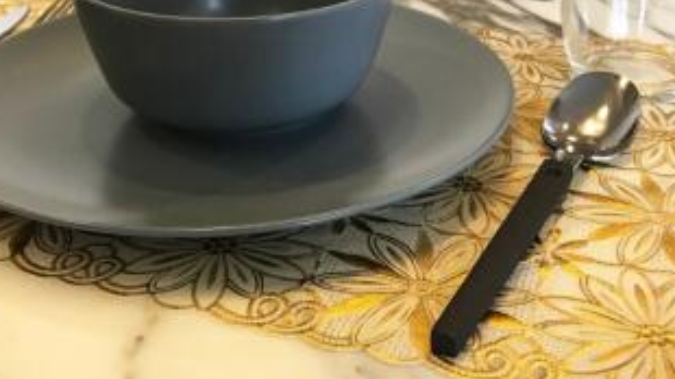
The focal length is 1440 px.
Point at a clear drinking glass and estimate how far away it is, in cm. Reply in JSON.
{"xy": [658, 1], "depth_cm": 75.3}
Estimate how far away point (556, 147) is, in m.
0.66
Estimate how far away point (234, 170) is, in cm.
60.7
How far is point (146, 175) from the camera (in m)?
0.60
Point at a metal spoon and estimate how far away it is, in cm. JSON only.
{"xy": [573, 147], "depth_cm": 65.5}
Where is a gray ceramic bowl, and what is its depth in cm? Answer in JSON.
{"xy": [236, 20], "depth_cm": 58.9}
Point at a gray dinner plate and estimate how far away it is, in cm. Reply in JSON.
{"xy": [197, 177], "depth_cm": 60.3}
